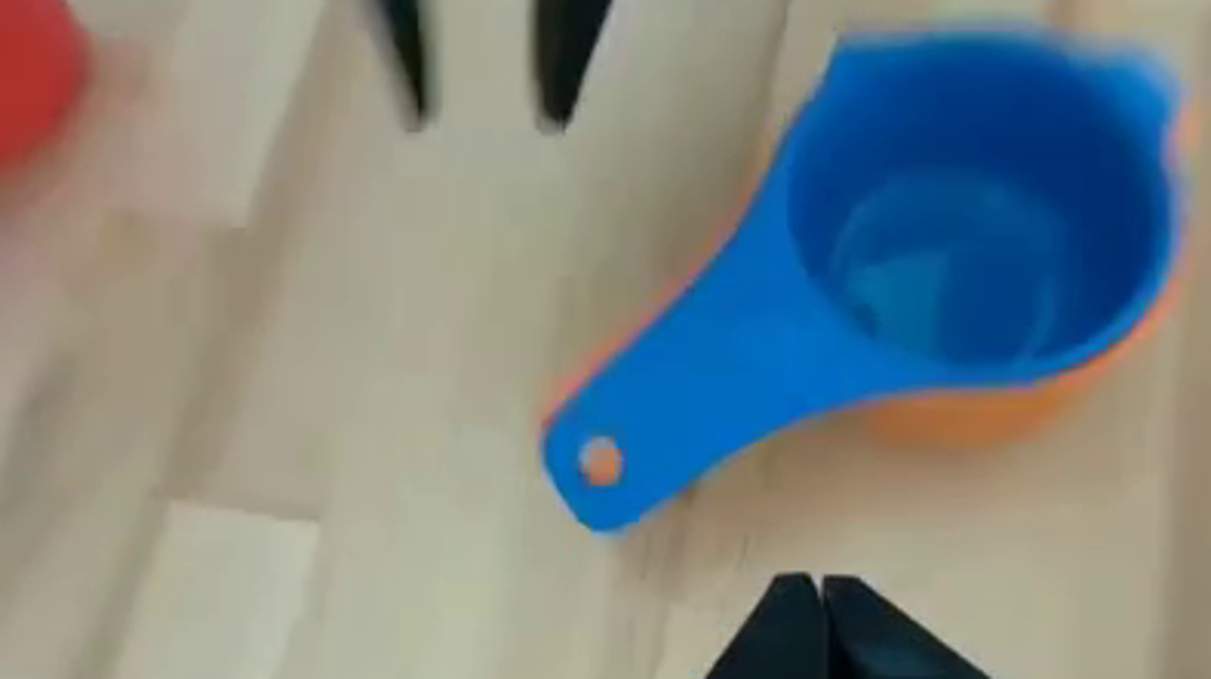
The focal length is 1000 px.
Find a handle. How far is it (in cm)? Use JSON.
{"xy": [748, 357], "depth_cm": 19.7}
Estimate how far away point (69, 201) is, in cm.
28.6
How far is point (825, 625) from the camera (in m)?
0.09
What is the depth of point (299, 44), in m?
0.30
